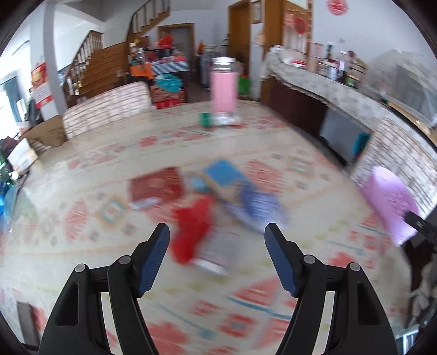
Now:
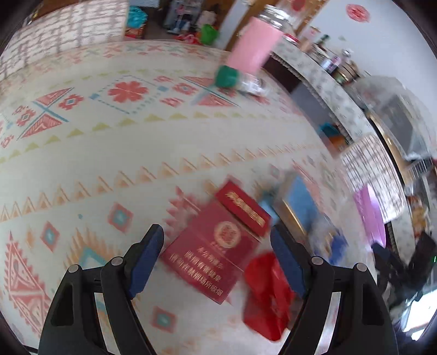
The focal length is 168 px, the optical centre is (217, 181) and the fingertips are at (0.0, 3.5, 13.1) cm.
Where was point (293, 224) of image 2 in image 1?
[213, 186]
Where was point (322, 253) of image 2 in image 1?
[231, 201]
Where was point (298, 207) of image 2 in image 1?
[216, 175]
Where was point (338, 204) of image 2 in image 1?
[311, 184]
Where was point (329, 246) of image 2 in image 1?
[237, 196]
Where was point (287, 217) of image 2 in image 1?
[208, 182]
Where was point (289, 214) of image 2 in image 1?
[207, 179]
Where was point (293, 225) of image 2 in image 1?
[214, 187]
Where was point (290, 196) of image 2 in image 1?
[210, 168]
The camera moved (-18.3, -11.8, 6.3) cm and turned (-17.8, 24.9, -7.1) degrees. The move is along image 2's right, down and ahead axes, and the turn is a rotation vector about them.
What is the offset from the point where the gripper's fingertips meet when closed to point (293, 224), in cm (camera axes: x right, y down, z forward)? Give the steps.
Same point in image 1: (213, 186)
Lens distortion: noticeable, but triangulation still works here
Without the rotation = (213, 186) rotated by (17.8, -24.9, 7.1) degrees = (135, 123)
Shift in x = 135 - 293 = -158 px
Pixels from centre = 135 - 217 = -82 px
Depth = (focal length × move right - pixels from centre × move ahead) / shift = (168 × (-18.3) - (-82) × 6.3) / (-158) = (-3074.4 - (-516.6)) / (-158) = -2557.8 / (-158) = 16.2 cm
Right of the camera ≈ 8.0 cm
Down from the camera ≈ 4.6 cm
Offset = (right, down, depth) - fingertips = (8.0, 4.6, 16.2) - (0.0, 3.5, 13.1) = (8.0, 1.1, 3.1) cm
Would the fingertips close on that exact spot? no
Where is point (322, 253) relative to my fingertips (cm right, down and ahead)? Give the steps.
Same point in image 1: (231, 201)
Lens distortion: too large to triangulate
Depth by eye ≈ 13.6 cm
Right of the camera ≈ 10.7 cm
Down from the camera ≈ 7.3 cm
Offset = (right, down, depth) - fingertips = (10.7, 7.3, 13.6) - (0.0, 3.5, 13.1) = (10.7, 3.8, 0.5) cm
Would the fingertips close on that exact spot? no
